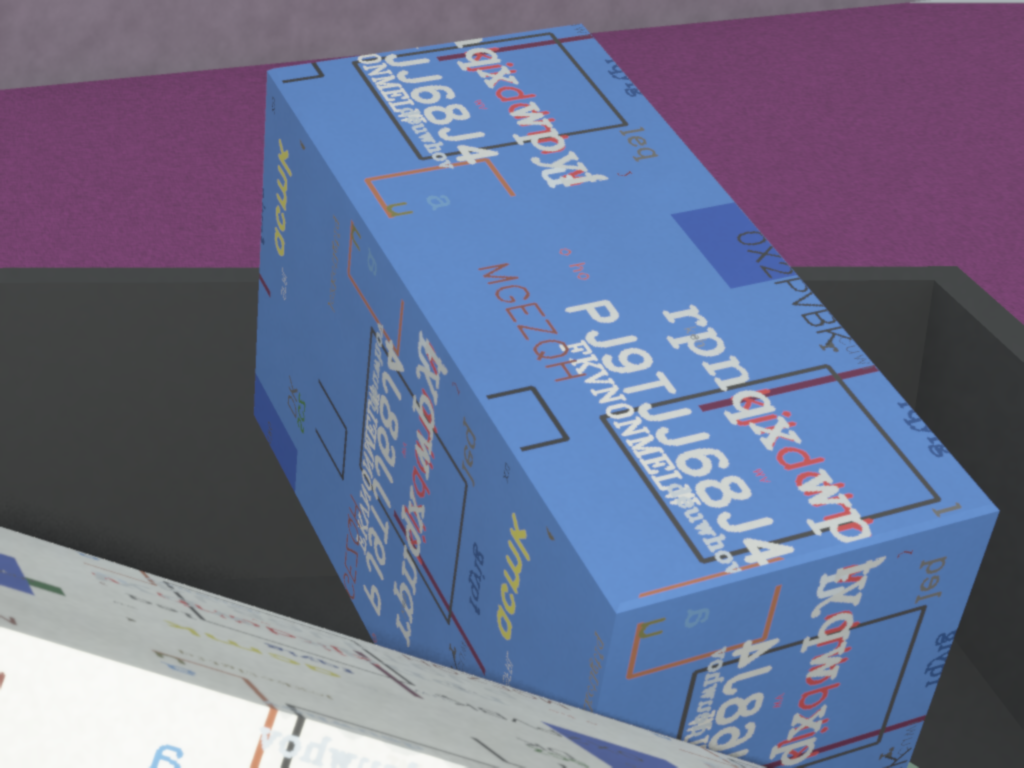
the box located at [593, 412] depth (centimeters)	28
point [690, 510]-to-point [284, 502] depth gap (centimeters)	20
point [769, 131] vs point [221, 554] nearer	point [221, 554]
deeper object, point [347, 42] vs point [517, 600]	point [347, 42]
